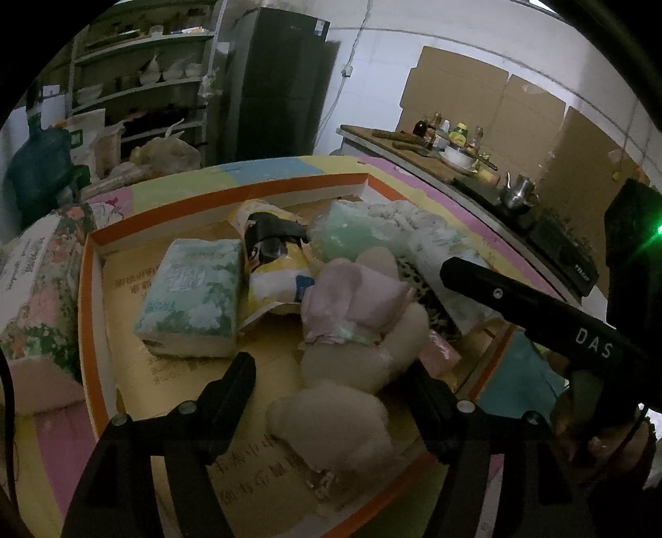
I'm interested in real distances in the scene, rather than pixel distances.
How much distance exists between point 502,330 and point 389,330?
141mm

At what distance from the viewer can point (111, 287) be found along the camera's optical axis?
0.13m

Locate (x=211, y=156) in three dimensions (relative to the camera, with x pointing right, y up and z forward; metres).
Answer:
(-0.902, 1.015, 1.612)

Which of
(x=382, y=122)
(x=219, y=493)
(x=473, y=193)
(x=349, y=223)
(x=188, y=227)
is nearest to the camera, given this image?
(x=219, y=493)

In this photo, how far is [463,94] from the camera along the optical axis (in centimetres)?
89.6

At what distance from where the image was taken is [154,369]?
10.9cm

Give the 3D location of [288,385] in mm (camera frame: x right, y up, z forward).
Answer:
(-21, -50, 124)

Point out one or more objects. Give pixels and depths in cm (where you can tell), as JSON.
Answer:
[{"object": "yellow bag", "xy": [275, 265], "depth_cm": 13.6}, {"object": "orange-rimmed cardboard tray", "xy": [89, 313]}, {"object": "green tissue pack", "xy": [192, 298], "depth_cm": 11.1}]

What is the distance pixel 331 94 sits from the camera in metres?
1.55

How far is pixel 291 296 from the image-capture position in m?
0.13

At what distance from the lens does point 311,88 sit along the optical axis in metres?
1.45

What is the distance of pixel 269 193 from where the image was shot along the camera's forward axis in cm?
21.4

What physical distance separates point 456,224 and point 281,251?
0.28 metres

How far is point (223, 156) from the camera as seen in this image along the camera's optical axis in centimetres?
160.7

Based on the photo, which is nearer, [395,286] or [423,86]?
[395,286]

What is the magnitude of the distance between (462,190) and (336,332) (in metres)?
0.83

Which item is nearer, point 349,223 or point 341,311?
point 341,311

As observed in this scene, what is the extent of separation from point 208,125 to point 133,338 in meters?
1.94
